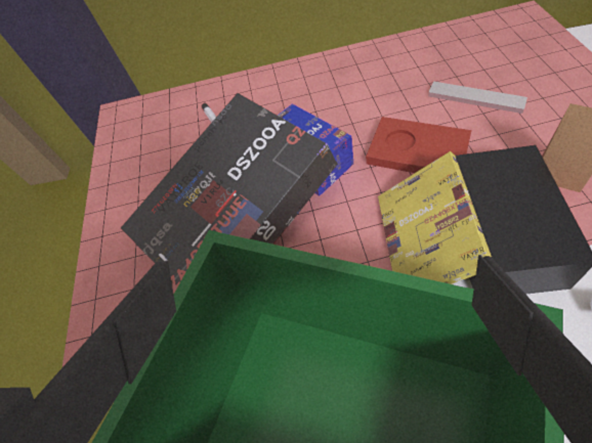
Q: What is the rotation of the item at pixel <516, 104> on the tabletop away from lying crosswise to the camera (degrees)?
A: ~26°
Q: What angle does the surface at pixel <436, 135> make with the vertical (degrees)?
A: ~90°
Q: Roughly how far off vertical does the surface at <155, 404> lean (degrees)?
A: ~0°
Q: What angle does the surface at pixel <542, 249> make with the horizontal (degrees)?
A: ~0°
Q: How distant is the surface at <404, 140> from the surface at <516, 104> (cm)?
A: ~13.4 cm
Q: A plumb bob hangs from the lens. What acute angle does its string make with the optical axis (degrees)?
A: ~36°
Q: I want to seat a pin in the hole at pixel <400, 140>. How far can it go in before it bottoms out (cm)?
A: ~0.5 cm
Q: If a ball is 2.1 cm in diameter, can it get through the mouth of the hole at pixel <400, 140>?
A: yes
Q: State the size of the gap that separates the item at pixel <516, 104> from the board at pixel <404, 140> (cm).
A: ~5.4 cm
